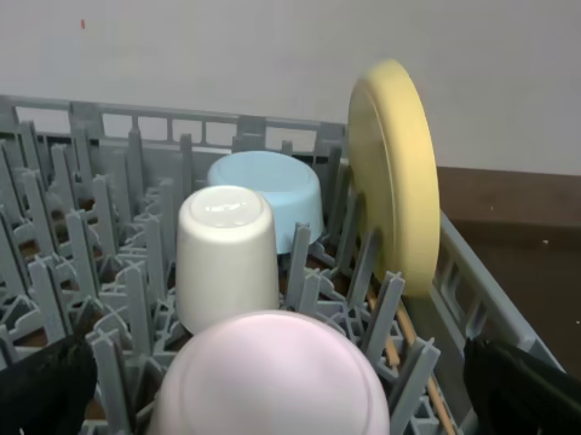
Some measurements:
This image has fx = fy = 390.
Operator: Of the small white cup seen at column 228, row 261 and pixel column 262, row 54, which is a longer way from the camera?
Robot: pixel column 262, row 54
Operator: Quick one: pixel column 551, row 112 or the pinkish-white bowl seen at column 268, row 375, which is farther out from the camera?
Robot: pixel column 551, row 112
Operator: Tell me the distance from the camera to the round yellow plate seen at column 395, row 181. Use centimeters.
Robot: 26.3 centimeters
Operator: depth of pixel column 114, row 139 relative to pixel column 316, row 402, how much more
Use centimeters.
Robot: 26.1 centimeters
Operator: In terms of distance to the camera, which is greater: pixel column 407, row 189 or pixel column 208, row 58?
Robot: pixel column 208, row 58
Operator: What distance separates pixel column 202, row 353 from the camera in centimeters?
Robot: 17.8 centimeters
